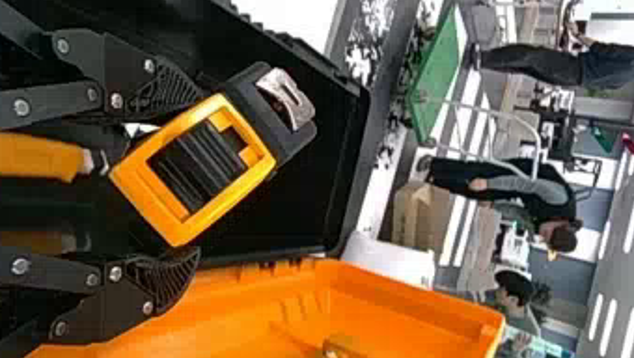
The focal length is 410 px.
- Can you tell how much farther the camera is from pixel <606, 19> than from pixel <140, 228> (meters)? Round it. Digits only.
= 7.4
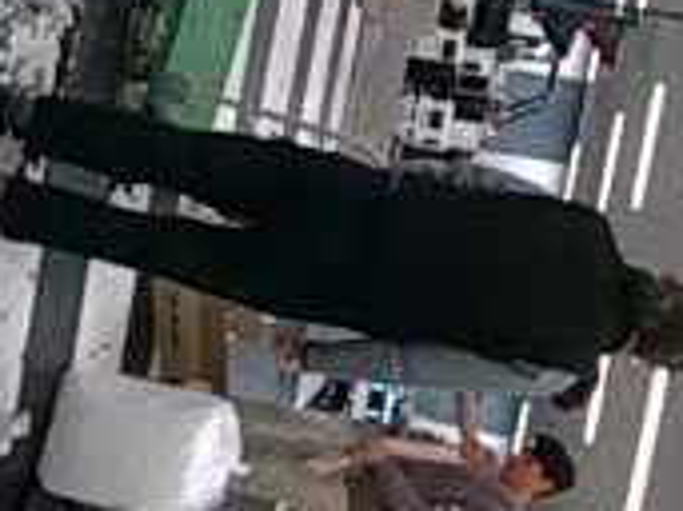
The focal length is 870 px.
- Can you tell how much farther the camera is from pixel <645, 149> than from pixel <105, 113> (meters)? Round it. Digits only.
= 6.4
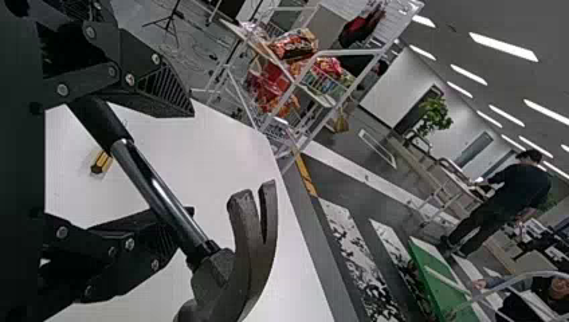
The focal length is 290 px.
- Can you tell how much farther the camera is from pixel <511, 55> than from pixel <392, 39> (meters)? Round it. Digits only.
= 3.5
